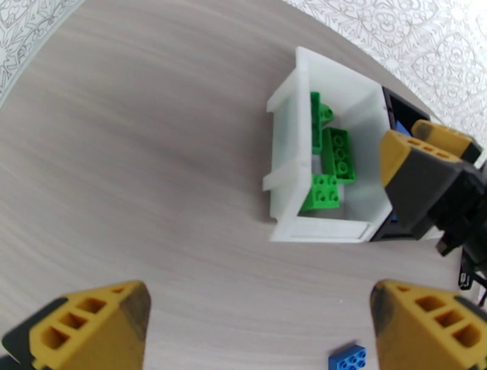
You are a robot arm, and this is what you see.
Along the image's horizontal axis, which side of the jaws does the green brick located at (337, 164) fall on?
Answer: right
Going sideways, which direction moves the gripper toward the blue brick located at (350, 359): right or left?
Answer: right
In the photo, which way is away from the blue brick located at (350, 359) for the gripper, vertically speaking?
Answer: up
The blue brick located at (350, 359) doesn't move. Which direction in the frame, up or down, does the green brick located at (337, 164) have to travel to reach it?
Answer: down
